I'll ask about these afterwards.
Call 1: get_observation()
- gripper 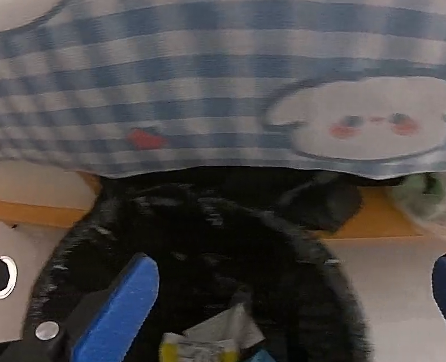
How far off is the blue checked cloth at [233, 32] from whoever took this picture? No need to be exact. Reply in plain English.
From the lens, the blue checked cloth at [233, 32] is about 15 centimetres away.
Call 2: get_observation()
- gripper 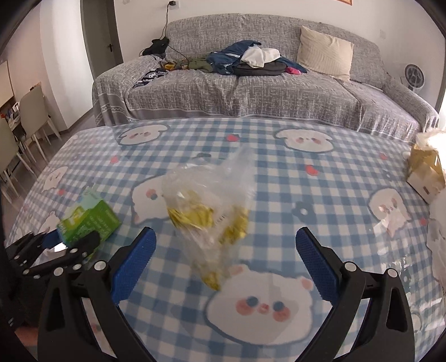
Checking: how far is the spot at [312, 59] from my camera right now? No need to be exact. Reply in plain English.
The z-distance from the camera to the spot at [312, 59] is 88 centimetres.
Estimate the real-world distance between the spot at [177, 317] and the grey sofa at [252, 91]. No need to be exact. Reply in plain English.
The grey sofa at [252, 91] lies at a distance from the spot at [177, 317] of about 83 centimetres.
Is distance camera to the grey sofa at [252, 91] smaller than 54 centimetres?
No
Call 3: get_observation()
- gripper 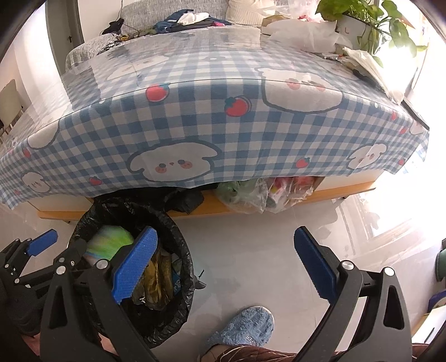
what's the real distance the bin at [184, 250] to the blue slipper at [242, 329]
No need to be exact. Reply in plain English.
As the crow flies, the bin at [184, 250] to the blue slipper at [242, 329] is 29 centimetres.
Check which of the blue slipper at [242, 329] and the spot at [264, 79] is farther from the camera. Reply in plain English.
Of the blue slipper at [242, 329] and the spot at [264, 79], the camera is farther from the blue slipper at [242, 329].
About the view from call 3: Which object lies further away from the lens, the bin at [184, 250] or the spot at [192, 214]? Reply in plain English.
Ranking the bin at [184, 250] and the spot at [192, 214] by depth, the farther comes out as the spot at [192, 214].
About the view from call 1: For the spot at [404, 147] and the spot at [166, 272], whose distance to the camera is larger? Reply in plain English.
Between the spot at [404, 147] and the spot at [166, 272], the one lying at greater depth is the spot at [166, 272].
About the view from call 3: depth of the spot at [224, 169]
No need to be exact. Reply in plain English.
Looking through the camera, the spot at [224, 169] is about 24 centimetres away.
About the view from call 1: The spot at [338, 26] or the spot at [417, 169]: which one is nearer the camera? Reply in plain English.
Measured from the camera, the closer of the spot at [338, 26] and the spot at [417, 169] is the spot at [338, 26].
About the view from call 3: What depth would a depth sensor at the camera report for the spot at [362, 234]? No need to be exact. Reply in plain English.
The estimated depth of the spot at [362, 234] from the camera is 54 centimetres.
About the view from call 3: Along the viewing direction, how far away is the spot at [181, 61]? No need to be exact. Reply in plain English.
From where the picture was taken, the spot at [181, 61] is about 18 centimetres away.
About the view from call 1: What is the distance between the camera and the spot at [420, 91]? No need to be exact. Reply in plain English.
The distance between the lens and the spot at [420, 91] is 15 centimetres.
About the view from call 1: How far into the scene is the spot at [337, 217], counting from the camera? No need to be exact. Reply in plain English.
The depth of the spot at [337, 217] is 34 centimetres.
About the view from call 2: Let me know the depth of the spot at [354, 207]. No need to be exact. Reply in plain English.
The scene depth at the spot at [354, 207] is 18 centimetres.
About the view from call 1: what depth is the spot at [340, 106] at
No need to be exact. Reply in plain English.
Seen from the camera, the spot at [340, 106] lies at a depth of 17 centimetres.
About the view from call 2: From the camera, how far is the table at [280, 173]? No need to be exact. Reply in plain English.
The table at [280, 173] is at a depth of 24 centimetres.
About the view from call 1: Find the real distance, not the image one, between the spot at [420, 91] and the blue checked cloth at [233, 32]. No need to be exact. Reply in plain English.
The blue checked cloth at [233, 32] lies at a distance from the spot at [420, 91] of about 10 centimetres.
